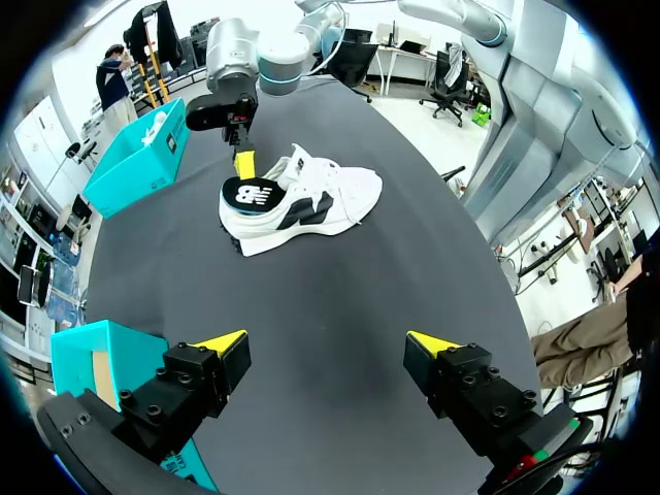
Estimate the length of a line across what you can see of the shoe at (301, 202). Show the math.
Real size ≈ 13.6 cm
Edges: (279, 161), (318, 233)
Apparent size = sqrt((318 - 279)^2 + (233 - 161)^2) = 82 px
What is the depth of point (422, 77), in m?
2.809
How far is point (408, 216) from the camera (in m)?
0.404
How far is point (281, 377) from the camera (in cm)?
26.7
